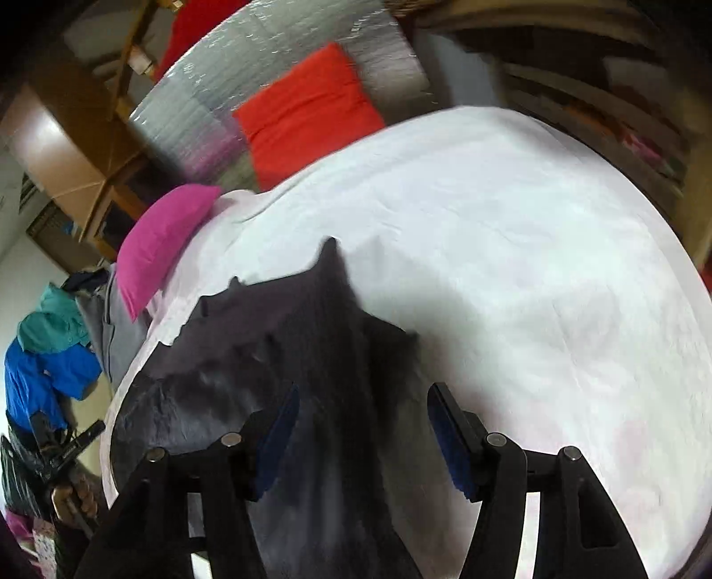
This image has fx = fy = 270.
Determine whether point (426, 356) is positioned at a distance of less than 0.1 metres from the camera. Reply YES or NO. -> NO
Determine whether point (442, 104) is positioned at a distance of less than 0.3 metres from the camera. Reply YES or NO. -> NO
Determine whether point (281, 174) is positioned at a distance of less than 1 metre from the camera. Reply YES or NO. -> YES
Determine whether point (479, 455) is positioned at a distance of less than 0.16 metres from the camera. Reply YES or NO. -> YES
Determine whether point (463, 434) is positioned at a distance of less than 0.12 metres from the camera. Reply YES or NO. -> YES
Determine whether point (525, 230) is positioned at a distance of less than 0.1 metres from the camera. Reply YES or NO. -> NO
